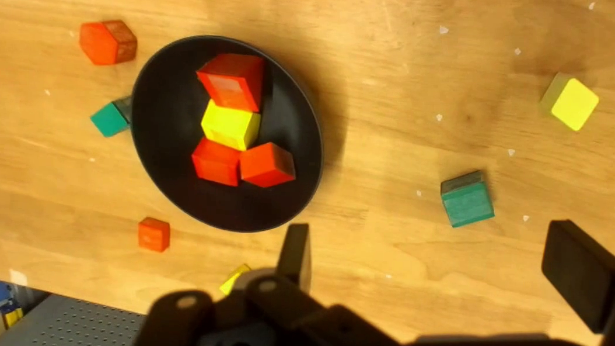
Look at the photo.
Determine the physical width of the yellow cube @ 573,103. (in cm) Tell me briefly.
Probably around 4.0 cm.
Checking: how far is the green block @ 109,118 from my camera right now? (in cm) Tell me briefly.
Depth: 41.4 cm.
